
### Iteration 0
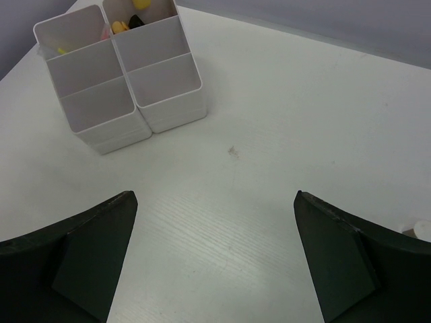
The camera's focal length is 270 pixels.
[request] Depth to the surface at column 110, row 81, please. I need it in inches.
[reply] 14.0
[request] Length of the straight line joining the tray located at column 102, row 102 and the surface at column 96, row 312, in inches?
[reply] 12.9

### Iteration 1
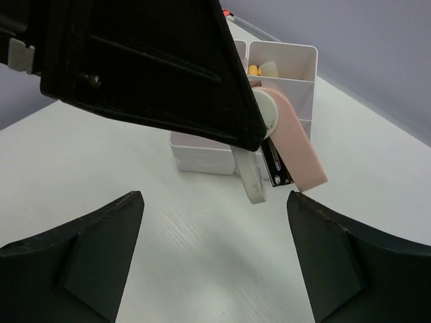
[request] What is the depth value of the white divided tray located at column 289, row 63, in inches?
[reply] 15.3
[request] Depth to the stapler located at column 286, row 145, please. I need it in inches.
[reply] 5.2

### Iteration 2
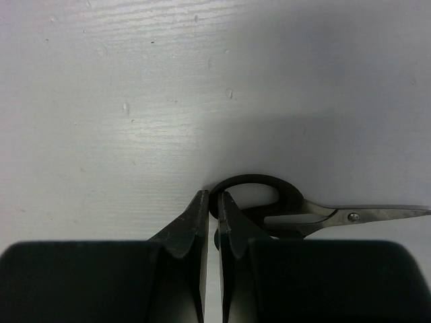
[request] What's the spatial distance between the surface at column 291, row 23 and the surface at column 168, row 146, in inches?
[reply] 3.2
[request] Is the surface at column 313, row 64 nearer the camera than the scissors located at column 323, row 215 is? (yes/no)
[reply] yes
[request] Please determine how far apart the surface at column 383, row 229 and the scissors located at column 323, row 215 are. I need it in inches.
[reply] 1.4
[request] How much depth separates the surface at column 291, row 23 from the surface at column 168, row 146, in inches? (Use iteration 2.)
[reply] 1.2
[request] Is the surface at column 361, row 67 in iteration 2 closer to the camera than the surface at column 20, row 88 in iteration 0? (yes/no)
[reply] yes
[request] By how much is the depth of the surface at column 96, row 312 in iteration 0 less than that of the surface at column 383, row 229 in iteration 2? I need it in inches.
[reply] 1.7
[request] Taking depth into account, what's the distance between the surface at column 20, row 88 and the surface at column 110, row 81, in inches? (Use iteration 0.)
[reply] 10.6
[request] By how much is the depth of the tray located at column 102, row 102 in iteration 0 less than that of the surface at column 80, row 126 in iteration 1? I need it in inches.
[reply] 3.7
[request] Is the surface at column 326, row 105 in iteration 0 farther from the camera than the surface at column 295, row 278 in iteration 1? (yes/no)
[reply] yes
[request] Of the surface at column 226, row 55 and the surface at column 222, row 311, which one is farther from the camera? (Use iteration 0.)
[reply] surface at column 226, row 55
